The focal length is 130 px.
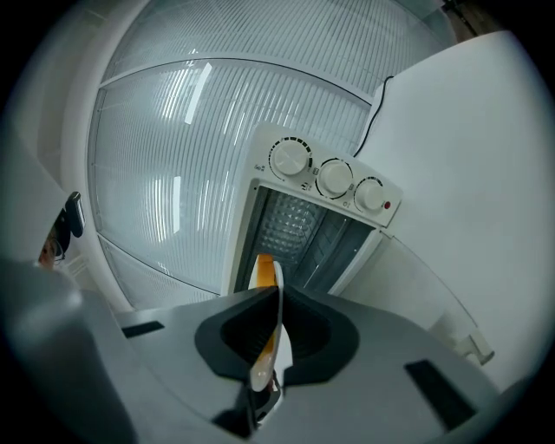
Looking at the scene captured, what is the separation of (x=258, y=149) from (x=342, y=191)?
0.113 meters

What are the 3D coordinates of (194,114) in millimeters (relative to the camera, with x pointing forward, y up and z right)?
(342, 384, -303)

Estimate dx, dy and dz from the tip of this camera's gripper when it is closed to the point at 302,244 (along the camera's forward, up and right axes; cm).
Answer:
(39.1, -3.9, 9.5)

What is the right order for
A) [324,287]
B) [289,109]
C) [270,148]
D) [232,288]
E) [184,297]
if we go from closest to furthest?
1. [270,148]
2. [232,288]
3. [324,287]
4. [289,109]
5. [184,297]

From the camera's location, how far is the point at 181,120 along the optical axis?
0.346 meters

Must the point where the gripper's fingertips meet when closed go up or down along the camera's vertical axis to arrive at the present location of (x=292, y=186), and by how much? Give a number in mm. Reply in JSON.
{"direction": "up", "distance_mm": 97}

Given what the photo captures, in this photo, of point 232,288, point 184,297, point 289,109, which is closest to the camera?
point 232,288

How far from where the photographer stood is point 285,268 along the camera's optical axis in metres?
0.504

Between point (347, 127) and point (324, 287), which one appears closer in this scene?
point (324, 287)

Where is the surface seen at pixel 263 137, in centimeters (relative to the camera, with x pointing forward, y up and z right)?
(13.7, 9.7, -1.9)

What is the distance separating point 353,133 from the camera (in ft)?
1.249

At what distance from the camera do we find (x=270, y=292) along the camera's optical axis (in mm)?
92

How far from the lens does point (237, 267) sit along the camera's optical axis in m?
0.227

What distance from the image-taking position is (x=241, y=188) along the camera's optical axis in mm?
163

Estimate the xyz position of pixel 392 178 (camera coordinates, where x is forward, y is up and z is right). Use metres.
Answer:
(0.226, 0.094, 0.246)

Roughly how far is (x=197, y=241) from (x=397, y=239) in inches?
27.07

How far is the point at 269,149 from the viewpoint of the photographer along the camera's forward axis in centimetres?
14.3

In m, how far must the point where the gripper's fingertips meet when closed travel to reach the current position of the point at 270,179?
0.118

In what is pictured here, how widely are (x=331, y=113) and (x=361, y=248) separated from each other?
17.36 inches

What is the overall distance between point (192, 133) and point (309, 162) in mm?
481

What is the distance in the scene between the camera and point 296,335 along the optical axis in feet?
0.268

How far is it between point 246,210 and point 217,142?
0.374 meters

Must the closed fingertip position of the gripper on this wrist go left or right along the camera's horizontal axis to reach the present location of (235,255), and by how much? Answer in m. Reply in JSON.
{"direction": "left", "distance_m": 0.066}

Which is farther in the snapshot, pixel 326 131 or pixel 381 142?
pixel 326 131

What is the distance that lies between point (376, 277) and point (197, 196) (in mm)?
603

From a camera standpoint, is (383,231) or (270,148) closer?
(270,148)

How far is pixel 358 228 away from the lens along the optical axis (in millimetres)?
247
